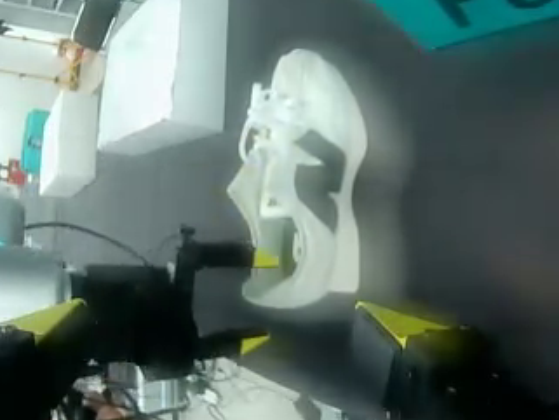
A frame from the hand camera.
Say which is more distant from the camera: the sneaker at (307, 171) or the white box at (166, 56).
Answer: the white box
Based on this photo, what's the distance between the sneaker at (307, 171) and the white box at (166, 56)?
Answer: 33.4 cm
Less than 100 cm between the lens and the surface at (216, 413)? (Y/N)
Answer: N
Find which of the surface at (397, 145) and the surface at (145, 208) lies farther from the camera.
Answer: the surface at (145, 208)
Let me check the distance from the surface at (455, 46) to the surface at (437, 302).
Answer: 24.6 cm
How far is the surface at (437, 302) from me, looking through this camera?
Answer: 32.6 cm
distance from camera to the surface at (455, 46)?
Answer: 30.8 cm
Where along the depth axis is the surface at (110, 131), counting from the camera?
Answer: 71.7 cm
